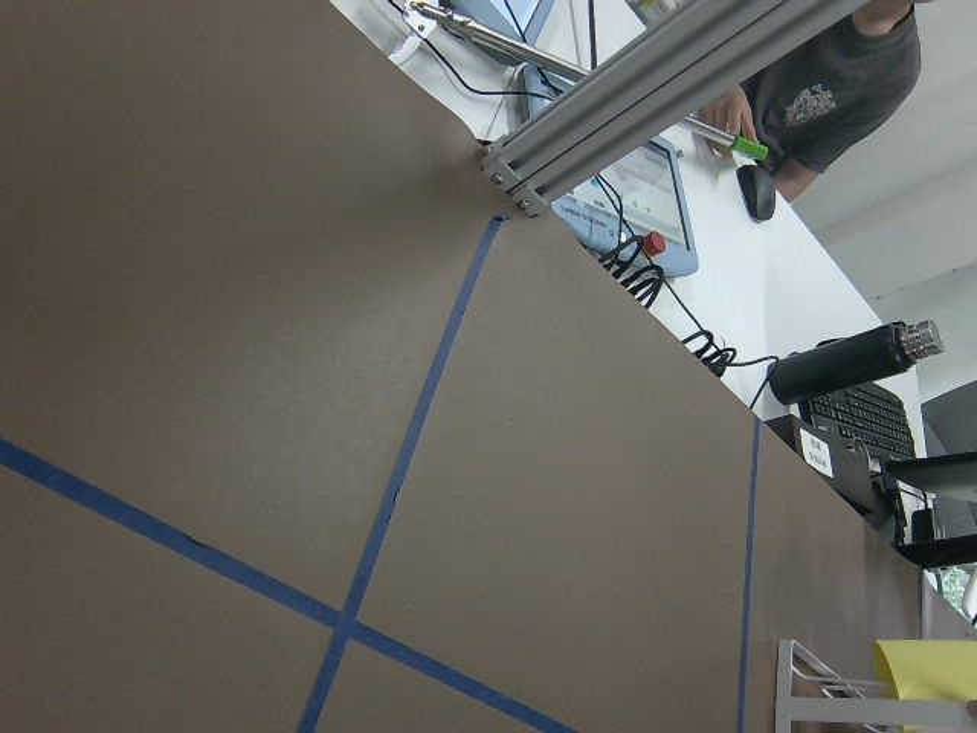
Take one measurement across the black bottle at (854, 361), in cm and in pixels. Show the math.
True size ≈ 6.7 cm
Opposite edges: (847, 338), (862, 383)
Size in the image = sqrt((862 - 847)^2 + (383 - 338)^2) = 47 px
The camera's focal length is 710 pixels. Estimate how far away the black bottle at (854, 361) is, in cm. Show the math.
Depth = focal length * true size / size in the image = 710 * 6.7 / 47 = 101.2 cm
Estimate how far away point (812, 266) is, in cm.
135.1
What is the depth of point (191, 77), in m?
0.435
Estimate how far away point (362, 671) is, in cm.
39.3
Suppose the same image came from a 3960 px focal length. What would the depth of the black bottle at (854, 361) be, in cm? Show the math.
Depth = focal length * true size / size in the image = 3960 * 6.7 / 47 = 564.5 cm
